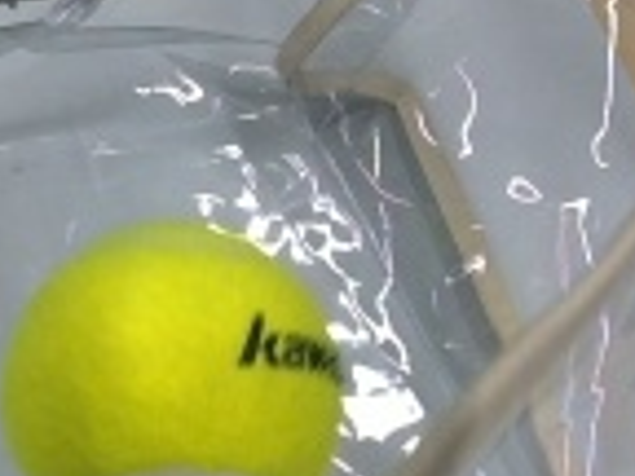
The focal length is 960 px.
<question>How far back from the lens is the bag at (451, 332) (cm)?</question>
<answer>35.8cm</answer>
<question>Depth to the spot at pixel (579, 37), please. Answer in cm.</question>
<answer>42.8cm</answer>
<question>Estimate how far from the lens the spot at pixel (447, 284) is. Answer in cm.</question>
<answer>36.6cm</answer>
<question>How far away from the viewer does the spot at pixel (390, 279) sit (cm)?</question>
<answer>36.1cm</answer>
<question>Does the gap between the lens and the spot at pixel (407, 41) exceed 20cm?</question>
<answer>yes</answer>
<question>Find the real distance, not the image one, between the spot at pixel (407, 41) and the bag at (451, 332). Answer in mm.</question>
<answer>124mm</answer>
